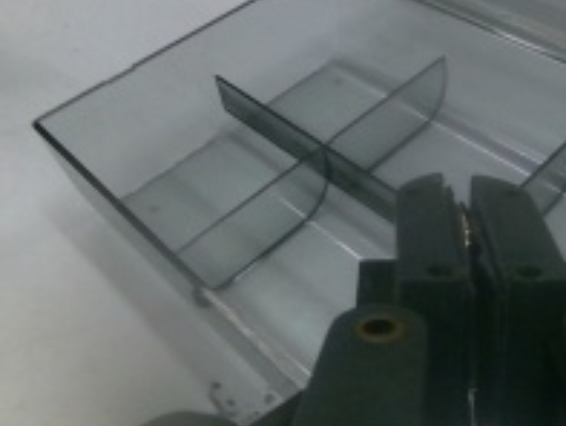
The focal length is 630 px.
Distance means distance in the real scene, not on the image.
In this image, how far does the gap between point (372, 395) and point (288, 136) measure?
160 mm

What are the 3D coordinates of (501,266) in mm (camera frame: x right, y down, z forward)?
(27, 7, 76)

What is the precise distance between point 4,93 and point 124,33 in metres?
0.060

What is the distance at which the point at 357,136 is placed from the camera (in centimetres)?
20.5

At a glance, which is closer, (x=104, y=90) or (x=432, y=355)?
(x=432, y=355)

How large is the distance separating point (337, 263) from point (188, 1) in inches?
7.50

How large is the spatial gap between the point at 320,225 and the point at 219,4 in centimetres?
16.3

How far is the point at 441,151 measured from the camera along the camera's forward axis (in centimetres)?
21.7

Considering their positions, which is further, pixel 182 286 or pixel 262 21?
pixel 262 21

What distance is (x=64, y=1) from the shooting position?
1.154 feet

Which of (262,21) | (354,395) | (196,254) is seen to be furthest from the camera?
(262,21)

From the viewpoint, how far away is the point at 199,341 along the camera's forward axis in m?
0.192

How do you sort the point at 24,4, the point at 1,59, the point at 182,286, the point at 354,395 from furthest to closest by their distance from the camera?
the point at 24,4
the point at 1,59
the point at 182,286
the point at 354,395

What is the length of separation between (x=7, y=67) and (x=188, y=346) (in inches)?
7.55

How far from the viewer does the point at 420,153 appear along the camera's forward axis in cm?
21.8

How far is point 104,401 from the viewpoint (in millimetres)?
186

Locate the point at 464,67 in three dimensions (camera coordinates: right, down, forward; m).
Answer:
(0.064, -0.051, 0.212)

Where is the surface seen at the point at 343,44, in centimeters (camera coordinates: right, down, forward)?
(2.6, -7.1, 26.2)

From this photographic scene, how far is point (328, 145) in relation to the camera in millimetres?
198

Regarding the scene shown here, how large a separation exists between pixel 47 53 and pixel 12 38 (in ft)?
0.094

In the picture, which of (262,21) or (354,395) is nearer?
(354,395)

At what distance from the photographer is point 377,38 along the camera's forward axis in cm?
24.1

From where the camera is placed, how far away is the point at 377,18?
0.236m
